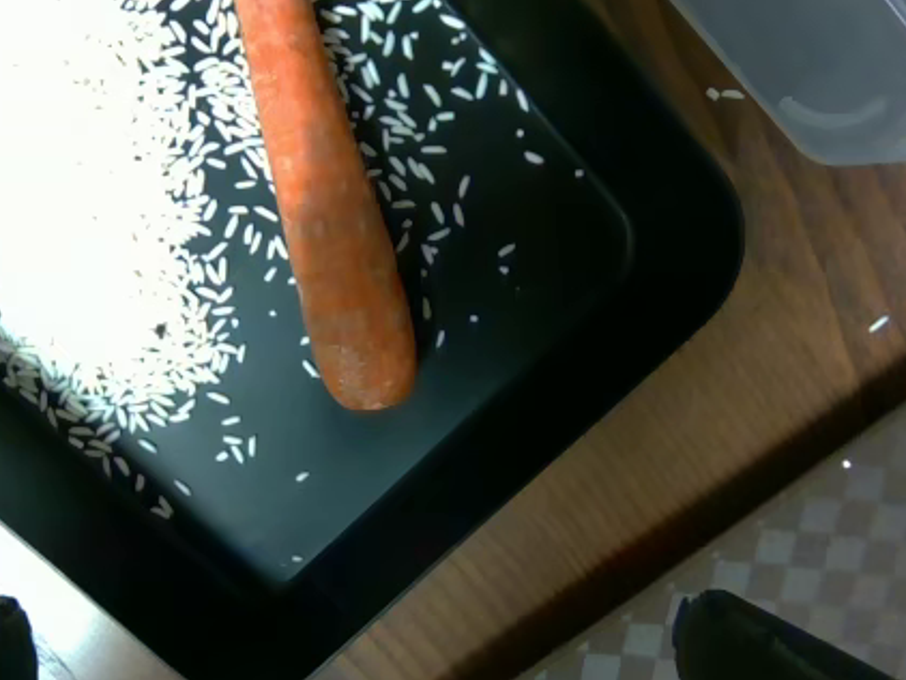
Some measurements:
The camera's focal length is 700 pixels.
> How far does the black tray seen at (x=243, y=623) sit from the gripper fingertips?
13.2 cm
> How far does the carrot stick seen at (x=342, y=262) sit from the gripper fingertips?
10.7 cm
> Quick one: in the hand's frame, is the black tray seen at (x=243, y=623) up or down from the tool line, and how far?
down 8.9 cm
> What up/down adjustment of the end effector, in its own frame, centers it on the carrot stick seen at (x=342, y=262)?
up 2.2 cm
